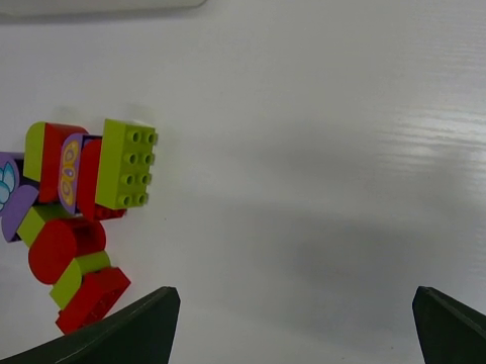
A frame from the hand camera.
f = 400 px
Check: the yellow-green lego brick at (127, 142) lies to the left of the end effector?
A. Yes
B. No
A

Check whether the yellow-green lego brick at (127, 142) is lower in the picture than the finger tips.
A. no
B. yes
A

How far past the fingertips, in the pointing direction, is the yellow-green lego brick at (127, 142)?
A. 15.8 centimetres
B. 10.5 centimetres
A

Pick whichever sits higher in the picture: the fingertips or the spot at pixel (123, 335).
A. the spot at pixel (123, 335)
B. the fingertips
B

